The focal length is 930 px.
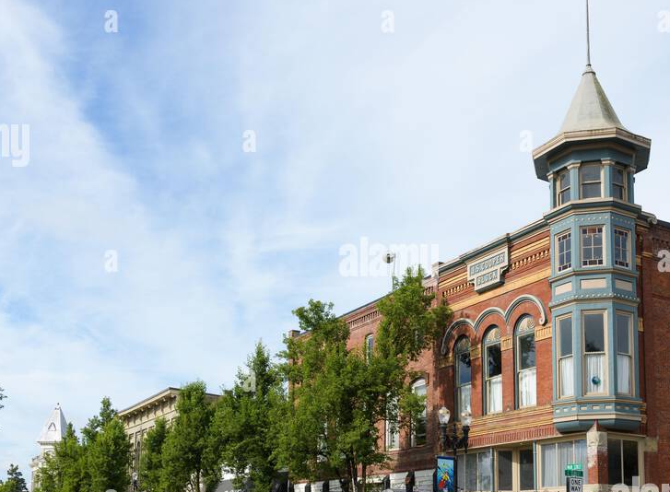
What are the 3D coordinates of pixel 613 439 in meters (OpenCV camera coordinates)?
(8.54, 5.94, 27.71)

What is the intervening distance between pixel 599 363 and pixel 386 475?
13476 mm

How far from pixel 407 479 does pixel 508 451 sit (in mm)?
5999

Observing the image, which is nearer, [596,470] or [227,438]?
[596,470]

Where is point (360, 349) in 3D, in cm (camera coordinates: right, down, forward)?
(112, 447, 3977)

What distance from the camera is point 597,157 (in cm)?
2969

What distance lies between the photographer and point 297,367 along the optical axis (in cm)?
3763

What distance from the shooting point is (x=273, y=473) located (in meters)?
45.4

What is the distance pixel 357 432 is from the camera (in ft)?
110

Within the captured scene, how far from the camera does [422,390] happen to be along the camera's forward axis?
37.3 metres

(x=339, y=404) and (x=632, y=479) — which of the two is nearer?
(x=632, y=479)

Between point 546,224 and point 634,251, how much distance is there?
311 centimetres

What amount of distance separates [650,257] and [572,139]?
4601 mm

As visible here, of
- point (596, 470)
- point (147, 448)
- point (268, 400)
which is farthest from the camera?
point (147, 448)

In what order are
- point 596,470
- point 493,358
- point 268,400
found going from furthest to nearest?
point 268,400, point 493,358, point 596,470

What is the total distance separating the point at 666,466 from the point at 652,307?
5.06 metres

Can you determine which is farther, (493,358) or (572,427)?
(493,358)

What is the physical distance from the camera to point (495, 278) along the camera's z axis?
33.1 meters

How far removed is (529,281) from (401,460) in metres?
10.4

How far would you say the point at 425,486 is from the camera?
35243mm

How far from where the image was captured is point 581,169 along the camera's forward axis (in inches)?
1178

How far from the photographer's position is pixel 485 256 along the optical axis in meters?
34.0

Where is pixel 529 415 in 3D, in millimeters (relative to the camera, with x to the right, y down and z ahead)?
(6482, 5632, 30330)
